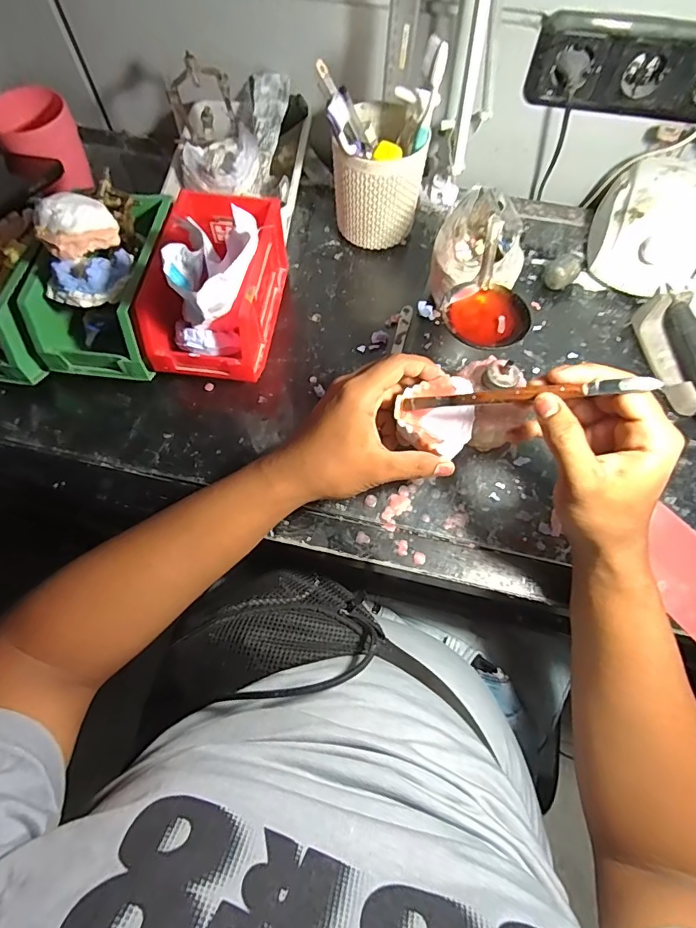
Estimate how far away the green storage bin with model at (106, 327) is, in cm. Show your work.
Opposite edges: (139, 195), (139, 382)
Real span across the line of sight ≈ 17.5 cm
Span in pixels = 382 - 195 = 187 px
Focal length ≈ 470 px
Depth = focal length × real span / span in pixels = 470 × 17.5 / 187 = 44.0 cm
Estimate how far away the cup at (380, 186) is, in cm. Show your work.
Opposite edges: (379, 101), (379, 251)
Real span across the line of sight ≈ 16.5 cm
Span in pixels = 251 - 101 = 150 px
Depth = focal length × real span / span in pixels = 470 × 16.5 / 150 = 51.7 cm
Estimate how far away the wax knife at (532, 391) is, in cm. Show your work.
Opposite edges: (401, 404), (663, 383)
Real span across the line of sight ≈ 18.9 cm
Span in pixels = √((663 - 401)² + (404 - 383)²) = 263 px
Depth = focal length × real span / span in pixels = 470 × 18.9 / 263 = 33.8 cm
